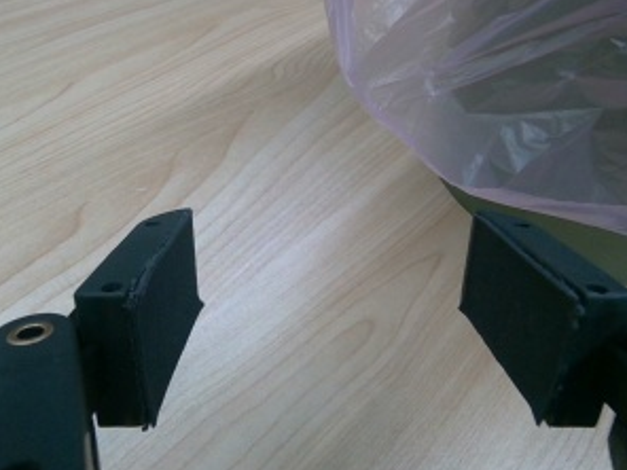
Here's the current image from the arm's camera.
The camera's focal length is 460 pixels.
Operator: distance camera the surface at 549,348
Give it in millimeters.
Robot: Measured from the camera, the surface at 549,348 is 79 millimeters away.
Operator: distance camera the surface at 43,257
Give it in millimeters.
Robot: Measured from the camera, the surface at 43,257 is 187 millimeters away.
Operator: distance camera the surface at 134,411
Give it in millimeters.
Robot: Measured from the camera, the surface at 134,411 is 76 millimeters away.
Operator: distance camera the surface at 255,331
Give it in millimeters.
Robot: Measured from the camera, the surface at 255,331 is 174 millimeters away.
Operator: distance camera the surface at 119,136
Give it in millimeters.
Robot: Measured from the camera, the surface at 119,136 is 240 millimeters away.
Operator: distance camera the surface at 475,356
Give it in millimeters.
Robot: Measured from the camera, the surface at 475,356 is 175 millimeters away.
